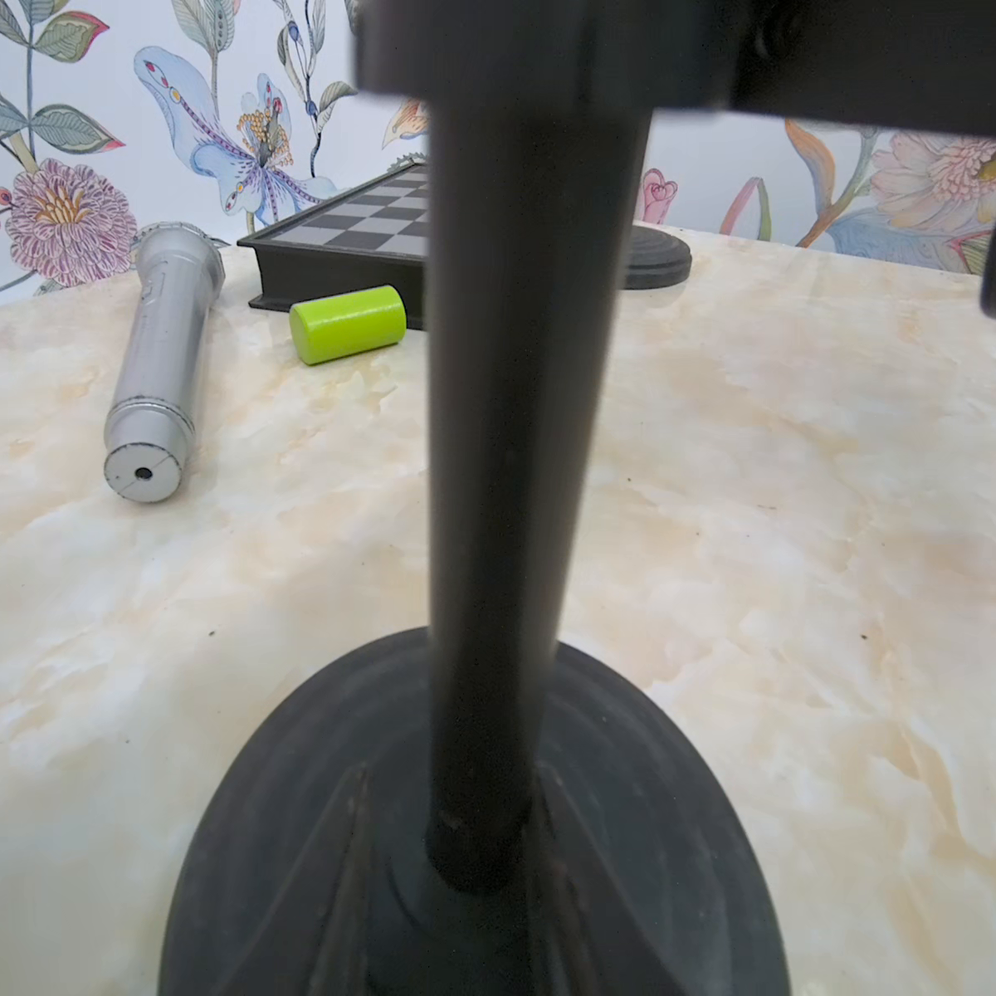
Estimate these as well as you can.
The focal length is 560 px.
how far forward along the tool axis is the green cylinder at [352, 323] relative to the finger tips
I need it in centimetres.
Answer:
24.7 cm.
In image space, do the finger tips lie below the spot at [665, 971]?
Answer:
No.
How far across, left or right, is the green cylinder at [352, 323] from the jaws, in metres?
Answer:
Left by 0.054 m.
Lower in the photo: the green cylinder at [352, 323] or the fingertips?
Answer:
The fingertips.
